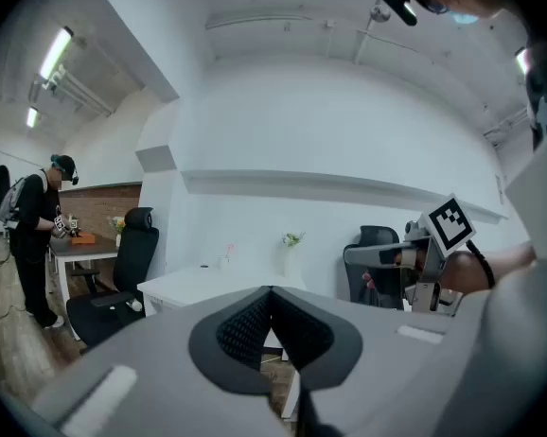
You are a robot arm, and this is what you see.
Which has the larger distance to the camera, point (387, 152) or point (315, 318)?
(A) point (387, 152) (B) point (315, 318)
(A)
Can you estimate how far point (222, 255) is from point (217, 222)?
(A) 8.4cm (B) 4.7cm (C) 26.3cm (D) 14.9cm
(C)
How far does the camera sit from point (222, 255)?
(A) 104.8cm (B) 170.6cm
(A)
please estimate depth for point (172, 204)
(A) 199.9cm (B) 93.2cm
(B)
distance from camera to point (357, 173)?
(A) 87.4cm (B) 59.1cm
(A)
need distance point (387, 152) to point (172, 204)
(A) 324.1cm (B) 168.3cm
(B)
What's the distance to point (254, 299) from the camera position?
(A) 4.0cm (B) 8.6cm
(B)
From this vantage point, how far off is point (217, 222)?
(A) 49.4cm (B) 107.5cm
(B)
